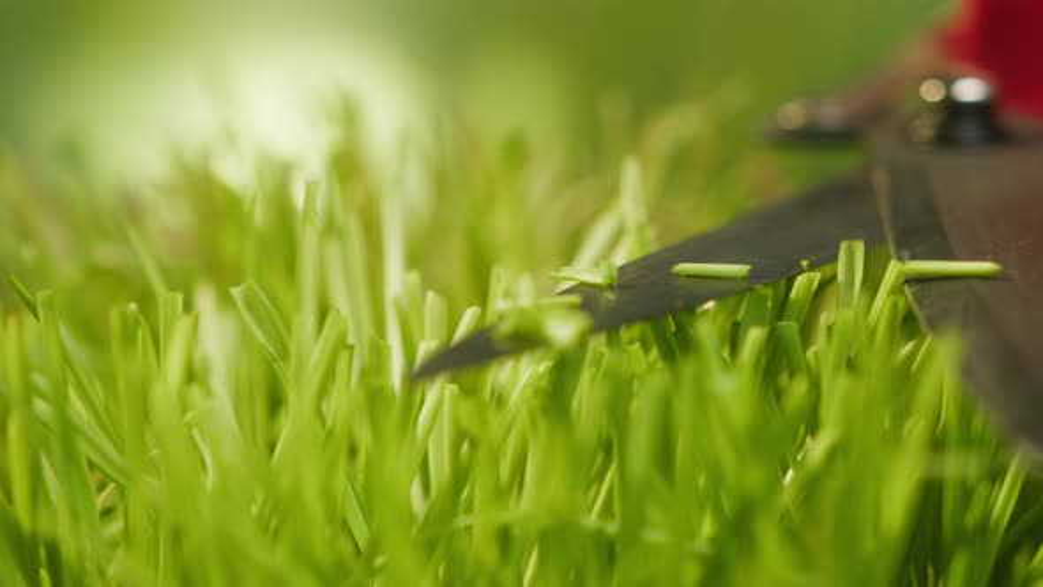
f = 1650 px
> will need to grip the black screw head at pixel <957, 114>, how wide is it
I need it in mm. A rough figure will do. Answer in JSON.
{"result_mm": 15}
> The length of the cut grass clipping at pixel <711, 271> is what (mm)? A rough figure will do. Answer in JSON.
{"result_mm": 12}
> How far is the cut grass clipping at pixel <711, 271> from where the picture was taken (mm)? A rough figure will do. Answer in JSON.
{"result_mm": 257}
